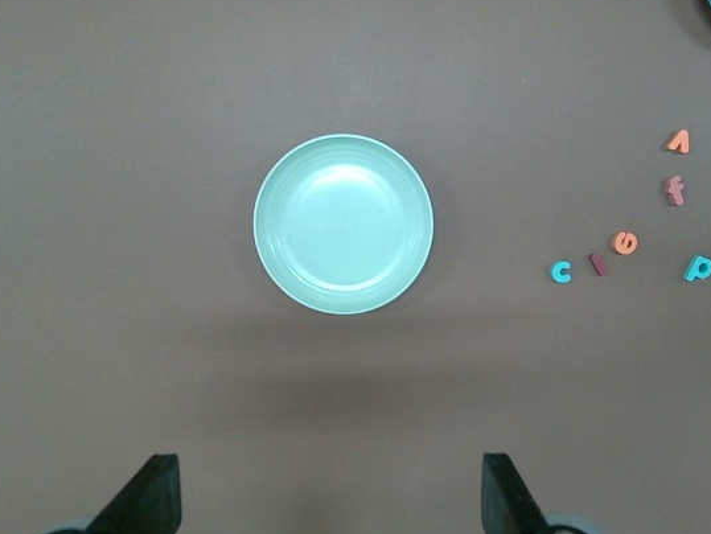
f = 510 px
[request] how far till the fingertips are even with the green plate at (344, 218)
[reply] Along where the gripper points, the separation between its tips and the green plate is 42.6 centimeters.
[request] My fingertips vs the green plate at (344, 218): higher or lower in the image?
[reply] The fingertips are lower in the image.
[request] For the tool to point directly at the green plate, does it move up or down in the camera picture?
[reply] As shown by the wrist cam, the gripper reaches the green plate in aim by moving up.
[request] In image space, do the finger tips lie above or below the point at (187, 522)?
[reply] The finger tips appear above the point at (187, 522) in the frame.
